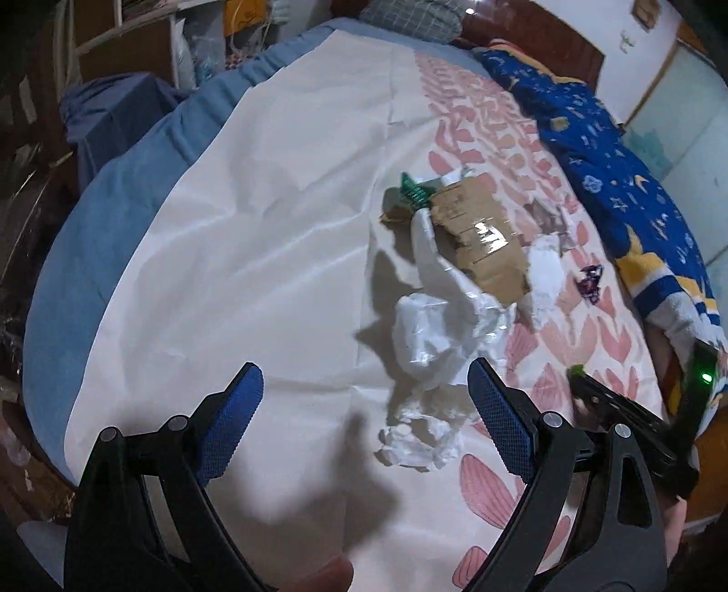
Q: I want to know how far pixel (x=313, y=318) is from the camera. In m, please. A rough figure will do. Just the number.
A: 0.19
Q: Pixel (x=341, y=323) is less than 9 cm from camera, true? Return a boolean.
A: False
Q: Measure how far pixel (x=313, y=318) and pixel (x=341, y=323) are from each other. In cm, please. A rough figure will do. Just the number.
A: 2
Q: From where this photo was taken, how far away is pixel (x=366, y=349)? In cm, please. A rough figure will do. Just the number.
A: 19
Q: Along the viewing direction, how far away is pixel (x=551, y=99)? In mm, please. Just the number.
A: 536
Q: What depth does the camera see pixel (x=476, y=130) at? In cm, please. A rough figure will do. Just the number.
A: 43
